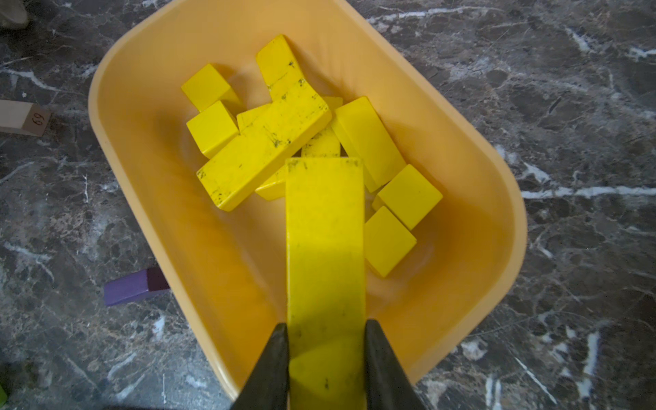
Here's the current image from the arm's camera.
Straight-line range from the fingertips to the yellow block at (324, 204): 0.052 m.
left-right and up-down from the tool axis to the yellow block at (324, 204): Left by 0.001 m and up by 0.050 m.
